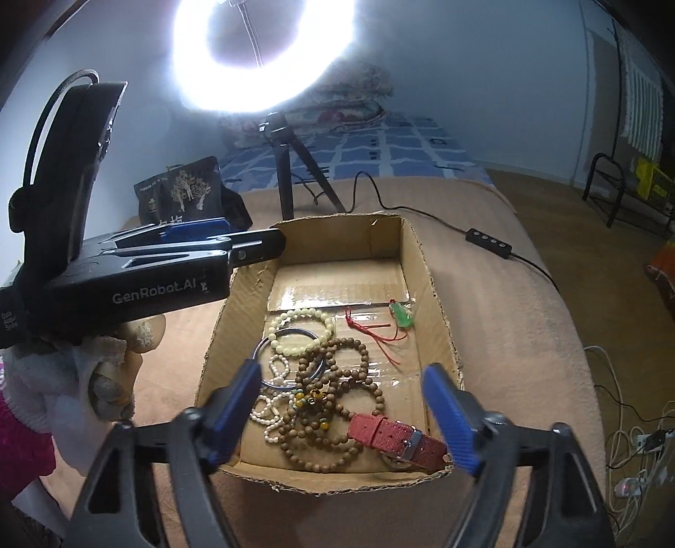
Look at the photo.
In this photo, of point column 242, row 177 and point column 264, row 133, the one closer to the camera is point column 264, row 133.
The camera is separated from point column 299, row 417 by 186mm.
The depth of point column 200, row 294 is 91mm.
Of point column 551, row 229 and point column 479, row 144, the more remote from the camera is point column 479, row 144.
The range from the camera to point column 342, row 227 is 295mm.
